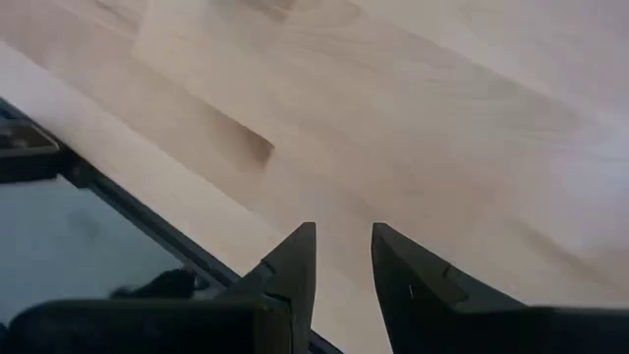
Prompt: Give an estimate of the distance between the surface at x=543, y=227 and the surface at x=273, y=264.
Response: about 161 mm

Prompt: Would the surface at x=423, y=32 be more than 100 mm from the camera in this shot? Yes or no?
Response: yes

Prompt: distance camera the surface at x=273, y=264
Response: about 72 mm

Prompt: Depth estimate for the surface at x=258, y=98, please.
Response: about 205 mm

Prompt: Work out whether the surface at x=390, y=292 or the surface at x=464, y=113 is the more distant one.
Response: the surface at x=464, y=113

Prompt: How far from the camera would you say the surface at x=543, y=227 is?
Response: about 166 mm

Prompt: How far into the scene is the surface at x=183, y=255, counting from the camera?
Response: about 233 mm

